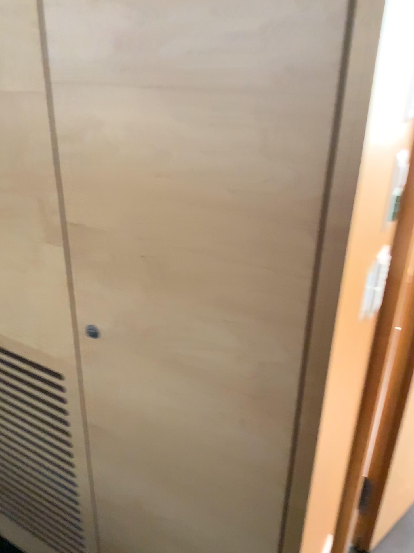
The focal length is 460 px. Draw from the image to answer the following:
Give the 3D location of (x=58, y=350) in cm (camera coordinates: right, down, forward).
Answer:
(-36, 19, 111)

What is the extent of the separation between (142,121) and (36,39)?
10.3 inches

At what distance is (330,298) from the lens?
2.30 ft

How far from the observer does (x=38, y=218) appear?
0.98m

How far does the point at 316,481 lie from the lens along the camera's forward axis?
3.44ft

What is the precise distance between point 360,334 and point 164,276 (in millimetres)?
459

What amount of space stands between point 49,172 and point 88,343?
0.38m

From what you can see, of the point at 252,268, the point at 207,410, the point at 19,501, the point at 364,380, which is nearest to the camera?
the point at 252,268

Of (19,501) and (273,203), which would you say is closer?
(273,203)

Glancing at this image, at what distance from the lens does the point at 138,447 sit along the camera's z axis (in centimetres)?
108

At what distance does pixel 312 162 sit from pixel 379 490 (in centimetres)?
135

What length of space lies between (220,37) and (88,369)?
2.49ft

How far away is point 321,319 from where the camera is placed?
0.72 m

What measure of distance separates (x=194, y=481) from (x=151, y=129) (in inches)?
29.4

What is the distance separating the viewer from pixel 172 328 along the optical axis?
89 centimetres

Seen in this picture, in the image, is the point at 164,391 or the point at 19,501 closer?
the point at 164,391

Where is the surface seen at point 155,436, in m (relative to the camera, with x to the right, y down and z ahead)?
(-0.11, 0.37, 1.03)

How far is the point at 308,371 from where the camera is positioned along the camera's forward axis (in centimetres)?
76

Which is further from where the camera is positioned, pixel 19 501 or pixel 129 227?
pixel 19 501

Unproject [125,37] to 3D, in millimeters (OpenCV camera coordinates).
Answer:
(-128, -368, 722)

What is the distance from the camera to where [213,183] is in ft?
2.40

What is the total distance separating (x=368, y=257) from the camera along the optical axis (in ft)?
3.00

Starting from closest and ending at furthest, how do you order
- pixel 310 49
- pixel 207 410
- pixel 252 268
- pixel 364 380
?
1. pixel 310 49
2. pixel 252 268
3. pixel 207 410
4. pixel 364 380
